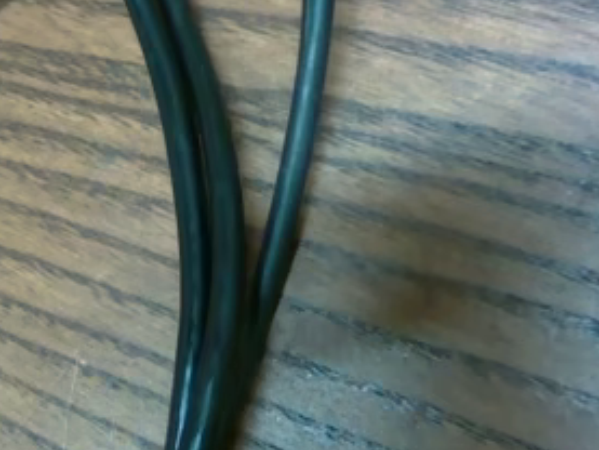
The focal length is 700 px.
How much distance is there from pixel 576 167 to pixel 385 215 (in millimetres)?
24

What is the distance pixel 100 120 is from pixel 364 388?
0.060m

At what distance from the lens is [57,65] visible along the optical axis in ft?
0.384

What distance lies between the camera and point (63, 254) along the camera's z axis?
111 mm

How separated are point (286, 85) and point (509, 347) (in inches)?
1.91

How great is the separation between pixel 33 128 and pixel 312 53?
49 mm

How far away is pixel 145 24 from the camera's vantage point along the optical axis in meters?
0.110

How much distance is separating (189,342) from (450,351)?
3.6 cm

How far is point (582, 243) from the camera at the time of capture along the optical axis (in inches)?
3.85

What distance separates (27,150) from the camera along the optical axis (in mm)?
116

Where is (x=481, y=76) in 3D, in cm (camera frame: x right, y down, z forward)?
(2.4, -2.0, 10.4)

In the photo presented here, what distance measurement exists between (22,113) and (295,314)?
0.059m

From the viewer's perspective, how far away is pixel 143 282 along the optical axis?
0.108 meters

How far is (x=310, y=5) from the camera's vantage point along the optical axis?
10.7 centimetres

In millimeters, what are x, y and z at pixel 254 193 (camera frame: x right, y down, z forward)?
(-7, -5, 107)

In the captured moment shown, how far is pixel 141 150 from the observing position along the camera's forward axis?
0.112 meters

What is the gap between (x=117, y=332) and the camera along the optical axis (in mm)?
108

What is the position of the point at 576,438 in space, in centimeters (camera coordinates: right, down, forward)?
(3.4, 2.7, 9.4)
